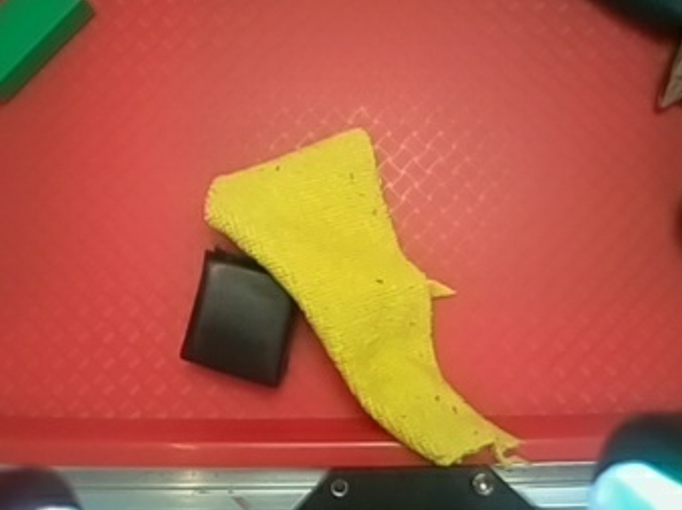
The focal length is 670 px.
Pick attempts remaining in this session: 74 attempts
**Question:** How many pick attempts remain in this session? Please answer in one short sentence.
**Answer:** There are 74 pick attempts remaining in this session.

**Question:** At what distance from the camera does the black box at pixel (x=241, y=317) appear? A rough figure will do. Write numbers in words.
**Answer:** two hundred seventy-three millimetres

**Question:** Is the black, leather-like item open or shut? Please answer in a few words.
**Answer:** It is shut.

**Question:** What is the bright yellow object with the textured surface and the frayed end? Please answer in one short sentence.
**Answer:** It is a piece of yellow knitted or woven fabric.

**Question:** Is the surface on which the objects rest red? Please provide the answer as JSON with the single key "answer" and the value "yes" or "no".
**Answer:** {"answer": "yes"}

